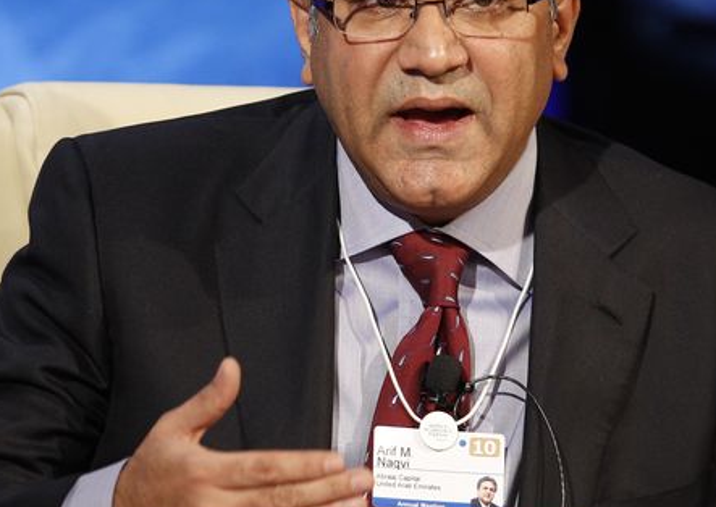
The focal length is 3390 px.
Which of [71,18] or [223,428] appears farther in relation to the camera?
[71,18]

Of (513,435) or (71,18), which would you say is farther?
(71,18)

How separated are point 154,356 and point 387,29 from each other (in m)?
0.51

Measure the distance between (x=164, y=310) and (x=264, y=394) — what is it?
207 millimetres

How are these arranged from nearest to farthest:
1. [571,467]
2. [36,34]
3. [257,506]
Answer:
[257,506]
[571,467]
[36,34]

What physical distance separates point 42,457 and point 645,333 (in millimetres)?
834

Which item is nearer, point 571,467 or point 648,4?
point 571,467

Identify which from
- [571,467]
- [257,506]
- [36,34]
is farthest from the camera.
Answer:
[36,34]

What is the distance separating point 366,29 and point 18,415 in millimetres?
669

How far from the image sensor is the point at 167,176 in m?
4.59

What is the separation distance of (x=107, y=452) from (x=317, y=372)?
316 millimetres

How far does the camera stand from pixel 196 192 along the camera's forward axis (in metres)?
4.58

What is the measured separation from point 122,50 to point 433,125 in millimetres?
3646

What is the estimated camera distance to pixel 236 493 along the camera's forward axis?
125 inches

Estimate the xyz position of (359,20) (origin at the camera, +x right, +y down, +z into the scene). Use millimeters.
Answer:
(2, -300, 4350)

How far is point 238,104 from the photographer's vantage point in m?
5.10

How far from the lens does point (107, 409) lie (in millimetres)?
4378

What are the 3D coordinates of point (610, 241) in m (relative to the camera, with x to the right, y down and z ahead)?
(0.34, -0.02, 4.58)

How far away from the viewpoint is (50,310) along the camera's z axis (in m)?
4.31

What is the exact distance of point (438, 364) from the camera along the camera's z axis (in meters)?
4.05

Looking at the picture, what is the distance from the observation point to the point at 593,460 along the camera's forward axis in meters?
4.22

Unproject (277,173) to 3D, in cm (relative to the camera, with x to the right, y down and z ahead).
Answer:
(-11, -11, 464)

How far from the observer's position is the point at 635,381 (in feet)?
14.5
